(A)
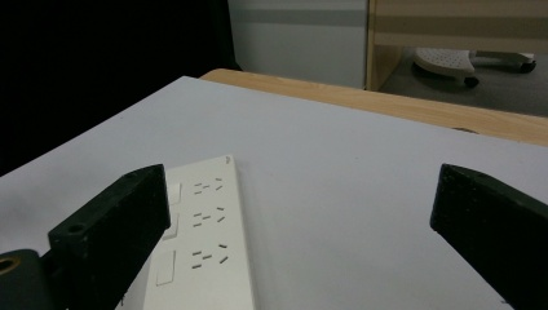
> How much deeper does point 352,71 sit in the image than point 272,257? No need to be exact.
1242 mm
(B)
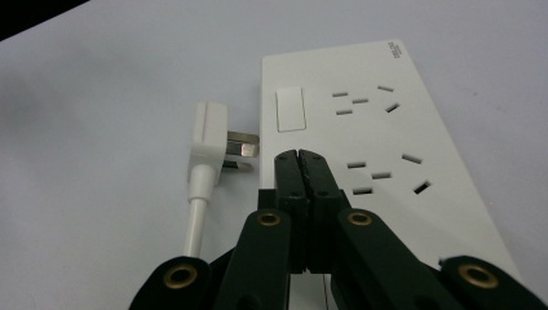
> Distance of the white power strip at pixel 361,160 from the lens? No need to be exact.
121 mm
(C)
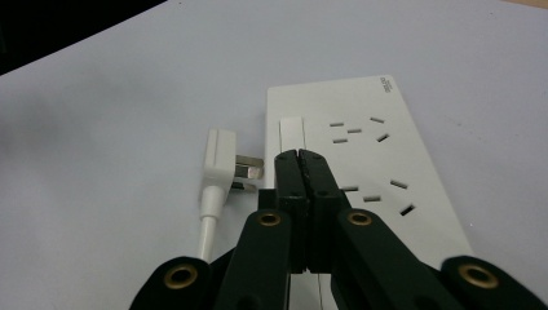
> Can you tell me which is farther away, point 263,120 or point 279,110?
Point 263,120
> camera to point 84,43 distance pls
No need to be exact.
328 mm
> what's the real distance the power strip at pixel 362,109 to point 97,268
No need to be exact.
175 mm
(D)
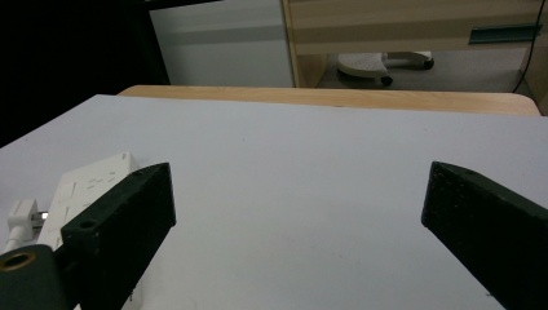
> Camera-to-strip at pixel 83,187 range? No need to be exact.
317 mm
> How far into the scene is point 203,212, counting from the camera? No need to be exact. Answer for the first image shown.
277 mm
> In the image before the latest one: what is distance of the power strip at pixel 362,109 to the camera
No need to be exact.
168 mm
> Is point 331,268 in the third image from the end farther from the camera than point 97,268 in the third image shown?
No
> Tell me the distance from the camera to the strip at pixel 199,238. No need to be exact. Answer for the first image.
253 mm
